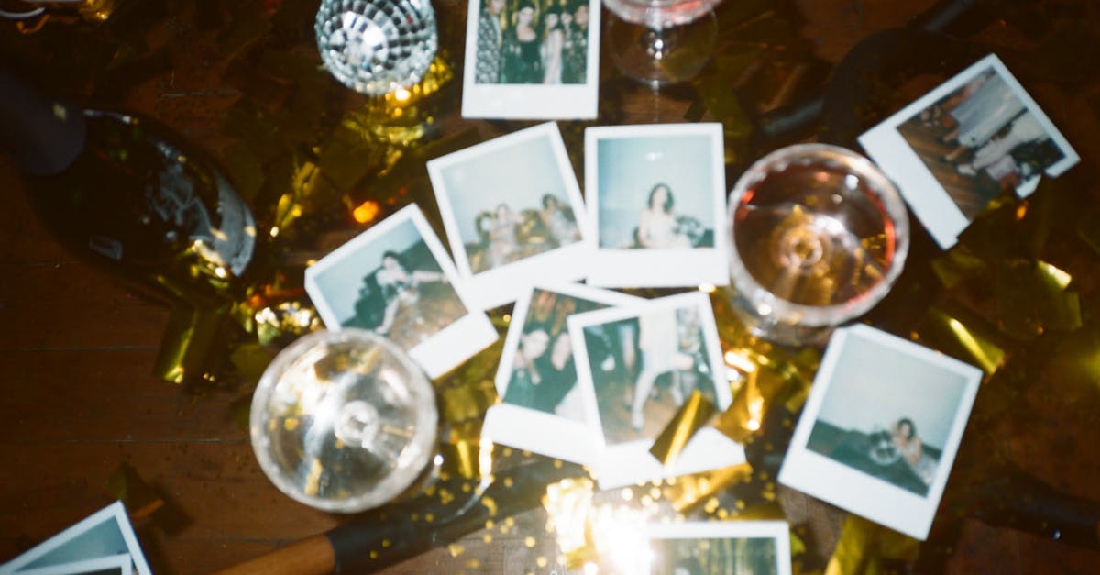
Operator: How far into the scene is the polaroid photo at (967, 147), counting from the camera, in cm?
Robot: 61.0 cm
Operator: I'm curious how wide the polaroid photo at (967, 147) is. Give it in cm.
Robot: 7.8 cm
Operator: Judging by the image, how wide do you think the photo of couple at (647, 370) is, in cm?
Robot: 8.9 cm
Operator: How wide must the gripper open to fit around the photo of woman sitting at (406, 299), in cm?
Robot: 7.1 cm
Operator: need width of the wine glass at (813, 242)
Give it in cm.
Robot: 10.6 cm
